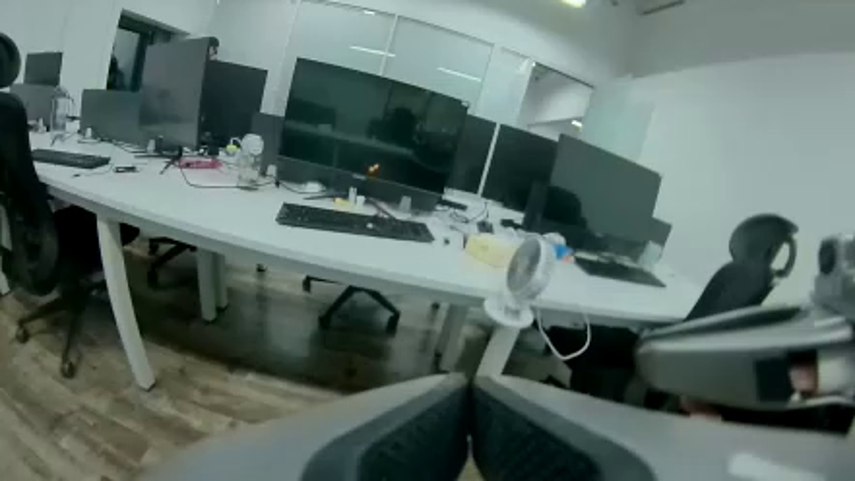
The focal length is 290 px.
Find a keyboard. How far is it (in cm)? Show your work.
Pixel: (355, 224)
Endpoints: (278, 213), (430, 233)
Apparent size = sqrt((430 - 278)^2 + (233 - 213)^2) = 153 px
Physical size: about 43.7 cm
Depth = focal length * physical size / apparent size = 290 * 43.7 / 153 = 82.8 cm
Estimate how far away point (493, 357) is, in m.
0.791
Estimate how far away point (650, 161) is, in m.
2.643
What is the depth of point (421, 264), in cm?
70.8
